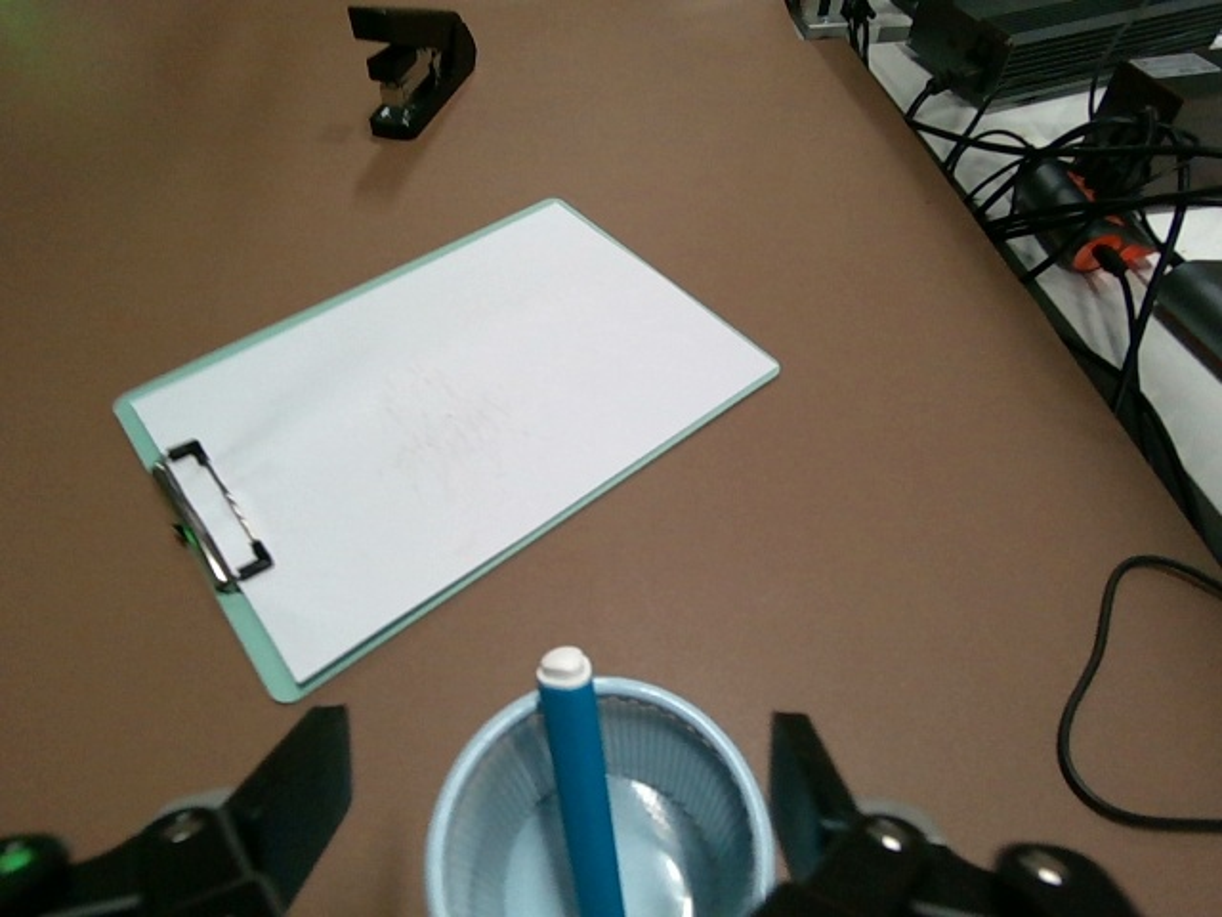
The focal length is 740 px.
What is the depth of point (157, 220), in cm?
51.2
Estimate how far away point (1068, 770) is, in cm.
29.2
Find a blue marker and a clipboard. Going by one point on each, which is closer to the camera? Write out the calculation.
Blue marker: pixel (566, 673), depth ≈ 19.6 cm
Clipboard: pixel (358, 457), depth ≈ 38.4 cm
Depths: 19.6 < 38.4
Closer: blue marker
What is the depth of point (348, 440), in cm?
39.1
